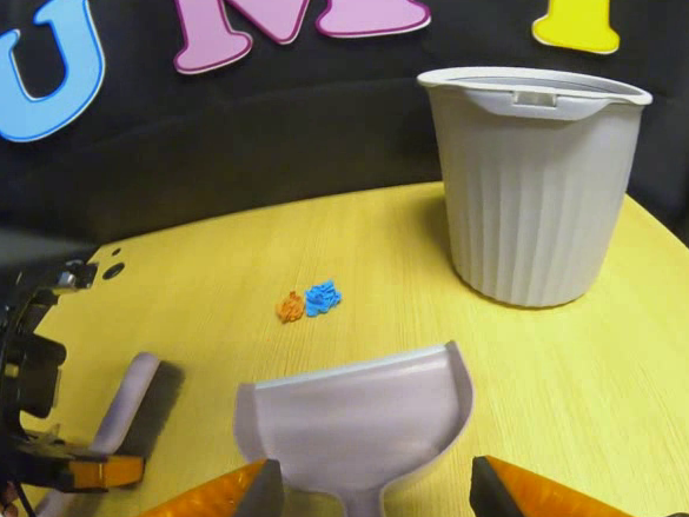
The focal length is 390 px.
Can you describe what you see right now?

I see a yellowish wooden table with a dustpan, a ribbed bin, two small crumpled scraps and a brush at the left, in front of a black backdrop with colourful letters.

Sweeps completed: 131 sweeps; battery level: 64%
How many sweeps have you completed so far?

I have completed 131 sweeps.

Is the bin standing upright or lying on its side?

The bin is standing upright.

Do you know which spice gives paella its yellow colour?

Saffron.

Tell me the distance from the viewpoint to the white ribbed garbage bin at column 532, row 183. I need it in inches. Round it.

11 in

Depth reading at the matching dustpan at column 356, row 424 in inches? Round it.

11 in

